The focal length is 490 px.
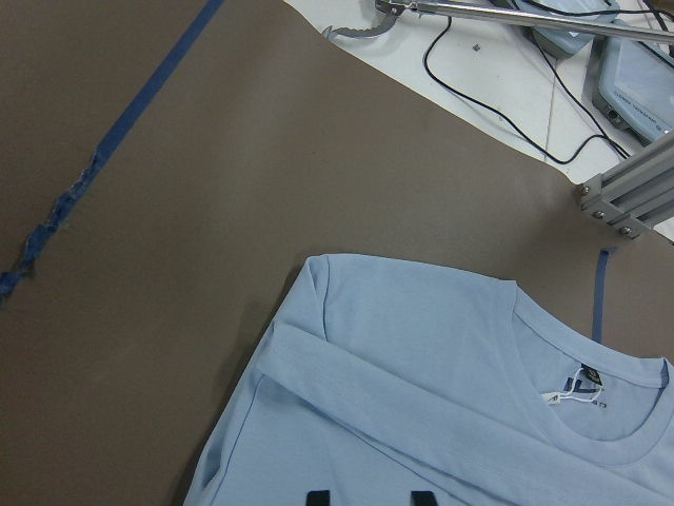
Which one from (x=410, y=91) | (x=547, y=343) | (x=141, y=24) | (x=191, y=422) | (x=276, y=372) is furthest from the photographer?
(x=410, y=91)

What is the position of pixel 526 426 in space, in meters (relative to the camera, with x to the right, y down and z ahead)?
(0.134, 0.121, 0.348)

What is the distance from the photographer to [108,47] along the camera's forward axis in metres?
0.337

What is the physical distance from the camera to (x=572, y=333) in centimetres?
39.8

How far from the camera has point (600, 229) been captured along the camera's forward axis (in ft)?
1.509

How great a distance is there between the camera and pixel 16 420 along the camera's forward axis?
23.7 cm

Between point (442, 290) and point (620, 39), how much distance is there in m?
0.666

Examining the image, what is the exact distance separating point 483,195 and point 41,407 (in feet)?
1.148

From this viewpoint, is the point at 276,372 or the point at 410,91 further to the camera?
the point at 410,91

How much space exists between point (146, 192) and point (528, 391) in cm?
29.9

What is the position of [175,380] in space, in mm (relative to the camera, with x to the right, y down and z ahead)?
(-90, 69, 272)

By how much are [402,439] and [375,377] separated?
4.1 cm

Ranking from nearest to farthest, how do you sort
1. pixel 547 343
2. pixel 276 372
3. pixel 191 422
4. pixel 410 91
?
pixel 191 422 → pixel 276 372 → pixel 547 343 → pixel 410 91

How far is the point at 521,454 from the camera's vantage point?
0.337m

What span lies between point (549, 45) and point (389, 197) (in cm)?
51.2

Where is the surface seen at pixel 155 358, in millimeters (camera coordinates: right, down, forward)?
(-101, 57, 272)

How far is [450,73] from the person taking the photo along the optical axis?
0.635m

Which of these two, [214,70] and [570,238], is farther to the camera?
[570,238]

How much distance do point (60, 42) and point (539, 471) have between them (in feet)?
1.428

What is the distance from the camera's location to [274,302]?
1.025 feet

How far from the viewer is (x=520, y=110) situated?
0.661m

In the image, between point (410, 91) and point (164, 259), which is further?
point (410, 91)

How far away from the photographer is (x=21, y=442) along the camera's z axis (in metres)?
0.234
